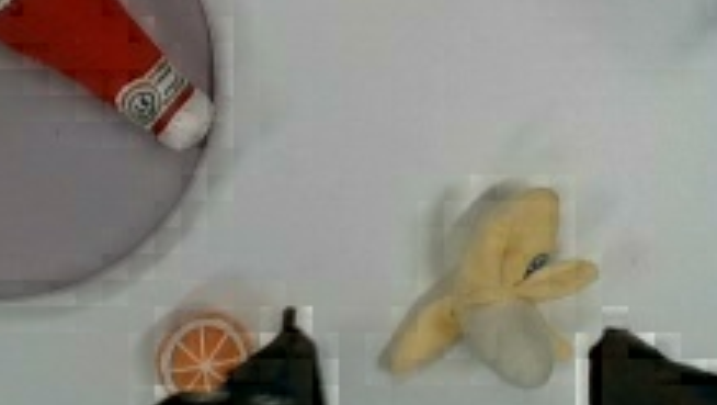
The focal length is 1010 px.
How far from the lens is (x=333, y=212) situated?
559 millimetres

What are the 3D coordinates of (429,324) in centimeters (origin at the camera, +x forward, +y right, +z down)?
(56.7, 3.9, 6.7)

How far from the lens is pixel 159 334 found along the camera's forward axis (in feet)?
1.818

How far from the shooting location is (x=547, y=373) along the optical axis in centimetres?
57.1

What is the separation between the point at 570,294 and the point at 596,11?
0.156 m

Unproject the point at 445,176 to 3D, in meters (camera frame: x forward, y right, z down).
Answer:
(0.563, 0.047, -0.014)

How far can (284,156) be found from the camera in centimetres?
56.0

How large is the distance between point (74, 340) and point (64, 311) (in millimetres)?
17

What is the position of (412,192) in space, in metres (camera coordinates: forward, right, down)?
(0.562, 0.030, -0.005)

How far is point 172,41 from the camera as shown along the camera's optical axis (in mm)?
547

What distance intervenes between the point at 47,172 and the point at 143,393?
133mm

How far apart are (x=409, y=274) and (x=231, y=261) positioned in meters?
0.098

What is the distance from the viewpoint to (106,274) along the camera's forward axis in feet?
1.811

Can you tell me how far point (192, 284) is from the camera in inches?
21.89

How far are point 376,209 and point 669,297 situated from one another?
0.167 m

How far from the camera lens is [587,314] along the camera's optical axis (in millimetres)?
573

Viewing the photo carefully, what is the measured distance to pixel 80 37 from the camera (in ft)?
1.617

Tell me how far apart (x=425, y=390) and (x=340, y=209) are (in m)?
0.110
